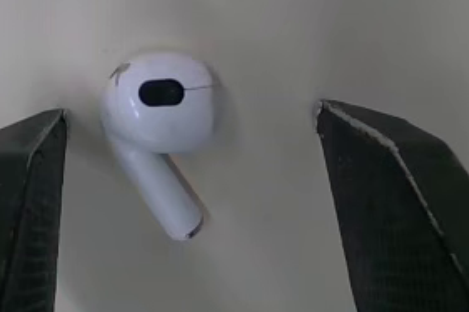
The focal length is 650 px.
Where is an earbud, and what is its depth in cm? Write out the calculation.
Position in the image: (159, 109)
Opposite edges: (158, 54), (158, 221)
Size in pixels = 221 - 54 = 167 px
Actual size: about 2.7 cm
Distance = focal length * actual size / size in pixels = 650 * 2.7 / 167 = 10.5 cm
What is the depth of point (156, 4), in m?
0.10
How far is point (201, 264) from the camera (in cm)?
10.9
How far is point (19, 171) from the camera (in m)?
0.08
